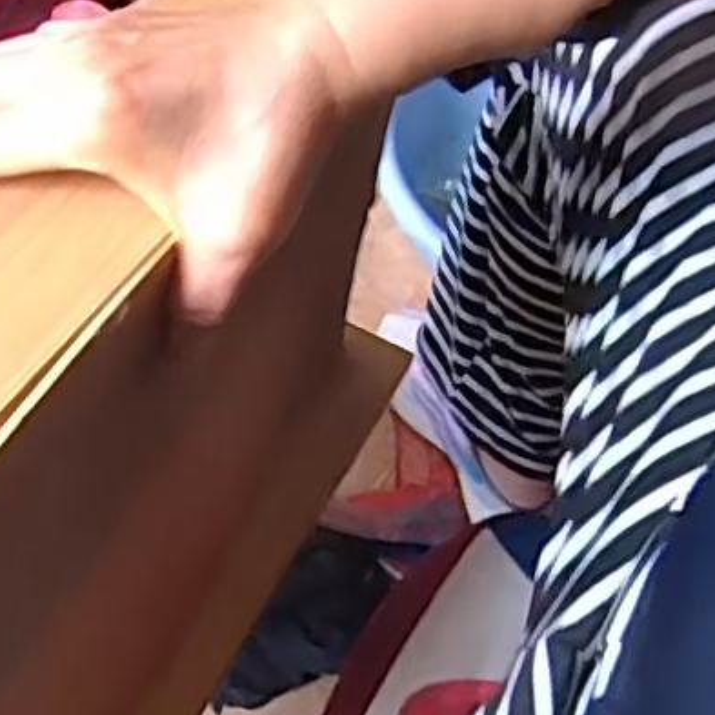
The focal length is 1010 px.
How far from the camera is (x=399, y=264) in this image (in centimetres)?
98.7

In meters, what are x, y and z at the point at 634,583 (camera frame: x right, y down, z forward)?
(0.099, 0.081, 0.410)

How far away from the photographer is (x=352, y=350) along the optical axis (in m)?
0.636

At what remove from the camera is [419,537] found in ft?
2.751

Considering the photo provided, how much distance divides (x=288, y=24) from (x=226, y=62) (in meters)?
0.024

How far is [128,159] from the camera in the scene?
11.45 inches

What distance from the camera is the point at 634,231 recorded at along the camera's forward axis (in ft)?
1.578

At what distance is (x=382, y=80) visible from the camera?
0.313 m

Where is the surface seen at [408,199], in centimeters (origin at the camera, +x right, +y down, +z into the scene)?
(4.1, -13.4, 85.1)

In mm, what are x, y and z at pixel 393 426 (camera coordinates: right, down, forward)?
(28, 56, 910)

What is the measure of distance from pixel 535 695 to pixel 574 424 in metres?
0.122

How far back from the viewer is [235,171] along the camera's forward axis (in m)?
0.294

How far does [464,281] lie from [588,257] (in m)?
0.264

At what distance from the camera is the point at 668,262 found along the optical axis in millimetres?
474

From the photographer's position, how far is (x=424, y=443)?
2.981 ft

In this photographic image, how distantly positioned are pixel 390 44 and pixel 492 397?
49.3 cm
